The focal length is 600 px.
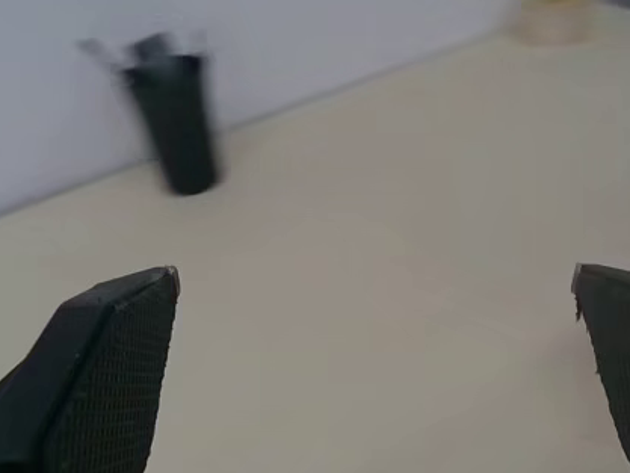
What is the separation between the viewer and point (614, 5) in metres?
0.83

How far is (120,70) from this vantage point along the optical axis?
1.674 feet

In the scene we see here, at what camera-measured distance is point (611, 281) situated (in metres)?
0.09

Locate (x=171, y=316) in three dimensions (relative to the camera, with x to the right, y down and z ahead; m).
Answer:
(-0.024, 0.014, 0.102)

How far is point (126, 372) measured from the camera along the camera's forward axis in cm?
7.9

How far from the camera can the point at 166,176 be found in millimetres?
523

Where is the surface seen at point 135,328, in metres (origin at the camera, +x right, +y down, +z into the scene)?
(-0.025, 0.013, 0.083)

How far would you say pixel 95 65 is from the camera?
531mm

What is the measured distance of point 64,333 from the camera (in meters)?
0.07

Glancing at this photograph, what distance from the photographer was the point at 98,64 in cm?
53.1

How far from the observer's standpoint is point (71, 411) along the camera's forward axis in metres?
0.06
